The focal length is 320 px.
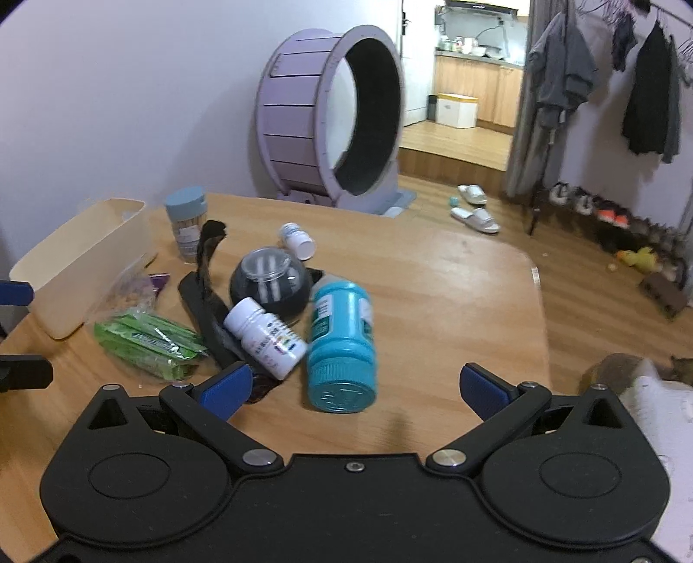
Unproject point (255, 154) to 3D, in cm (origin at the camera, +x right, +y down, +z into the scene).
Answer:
(-43.1, -57.7, 126.7)

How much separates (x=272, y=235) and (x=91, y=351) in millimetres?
257

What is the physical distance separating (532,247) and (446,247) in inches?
49.68

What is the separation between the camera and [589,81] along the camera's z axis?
3.086ft

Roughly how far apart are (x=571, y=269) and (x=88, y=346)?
1636mm

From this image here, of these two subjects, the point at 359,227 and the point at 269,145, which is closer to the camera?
the point at 359,227

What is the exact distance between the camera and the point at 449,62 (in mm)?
2678

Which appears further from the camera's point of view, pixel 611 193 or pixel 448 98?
pixel 448 98

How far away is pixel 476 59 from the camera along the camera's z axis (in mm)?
2533

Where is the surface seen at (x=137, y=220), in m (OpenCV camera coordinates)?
(-0.249, -0.077, 0.303)

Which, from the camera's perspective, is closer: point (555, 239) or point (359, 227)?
point (359, 227)

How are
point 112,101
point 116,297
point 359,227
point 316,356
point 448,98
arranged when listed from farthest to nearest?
point 448,98
point 112,101
point 359,227
point 116,297
point 316,356

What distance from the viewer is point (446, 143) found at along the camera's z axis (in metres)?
2.185

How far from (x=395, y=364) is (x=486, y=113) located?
3456mm

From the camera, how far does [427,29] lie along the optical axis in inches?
89.87

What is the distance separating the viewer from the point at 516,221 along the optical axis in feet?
5.203

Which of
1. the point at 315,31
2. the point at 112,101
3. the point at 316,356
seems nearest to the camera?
the point at 316,356

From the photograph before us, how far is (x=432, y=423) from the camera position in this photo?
0.666 feet

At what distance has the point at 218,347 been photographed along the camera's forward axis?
0.725 feet

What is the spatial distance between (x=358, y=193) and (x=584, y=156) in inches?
52.19

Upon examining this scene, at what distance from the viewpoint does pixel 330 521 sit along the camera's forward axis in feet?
0.126

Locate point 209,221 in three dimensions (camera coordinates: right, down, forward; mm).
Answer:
(-123, -56, 249)

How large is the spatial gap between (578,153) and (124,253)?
2.010 metres
